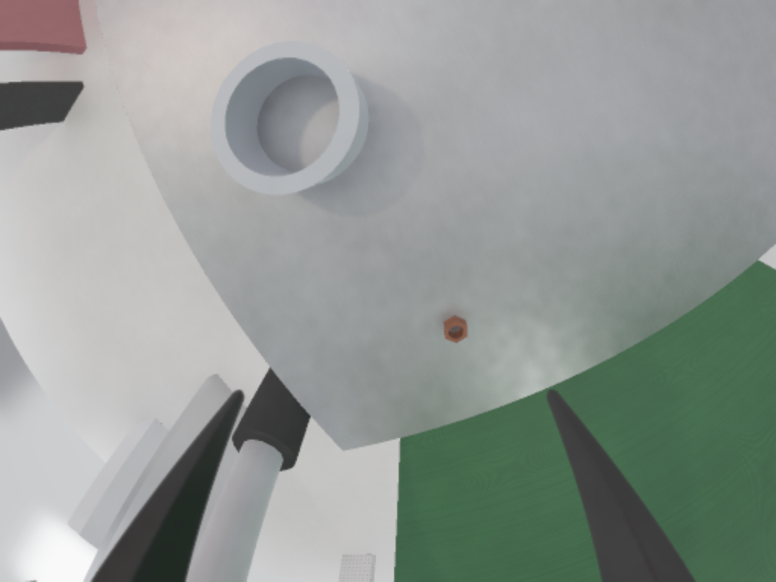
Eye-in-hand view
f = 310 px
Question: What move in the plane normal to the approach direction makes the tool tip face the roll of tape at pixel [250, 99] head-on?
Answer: Needs 10.1 cm left and 11.6 cm up to point at the roll of tape.

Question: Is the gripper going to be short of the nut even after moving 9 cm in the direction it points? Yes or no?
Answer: Yes.

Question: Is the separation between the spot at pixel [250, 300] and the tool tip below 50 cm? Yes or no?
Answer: Yes.

